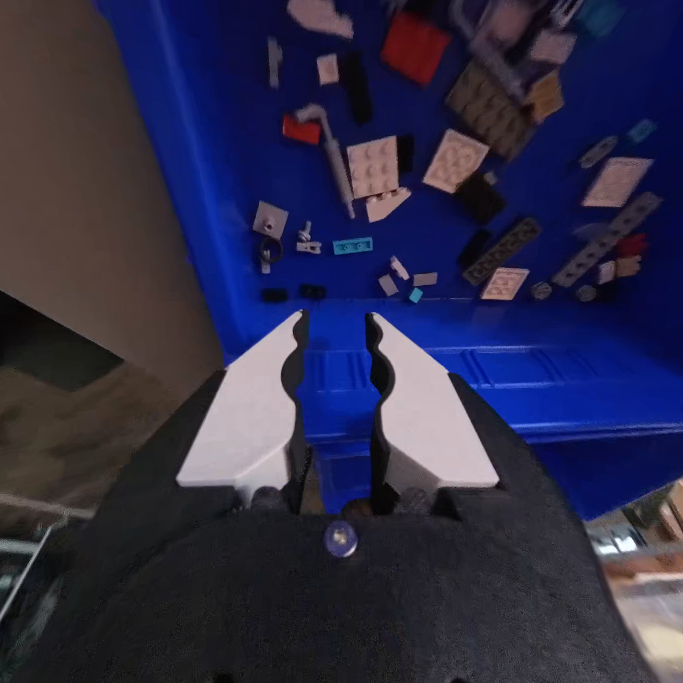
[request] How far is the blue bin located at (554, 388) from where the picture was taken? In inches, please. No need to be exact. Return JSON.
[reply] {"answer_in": 6}
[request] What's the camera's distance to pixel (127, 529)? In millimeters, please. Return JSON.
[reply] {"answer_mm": 54}
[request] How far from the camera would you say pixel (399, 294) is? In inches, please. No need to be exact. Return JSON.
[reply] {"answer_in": 8}
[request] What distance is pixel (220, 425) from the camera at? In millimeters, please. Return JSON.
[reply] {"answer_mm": 75}
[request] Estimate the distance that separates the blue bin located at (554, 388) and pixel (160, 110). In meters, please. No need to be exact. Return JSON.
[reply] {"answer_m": 0.22}
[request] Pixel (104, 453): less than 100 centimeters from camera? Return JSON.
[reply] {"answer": false}
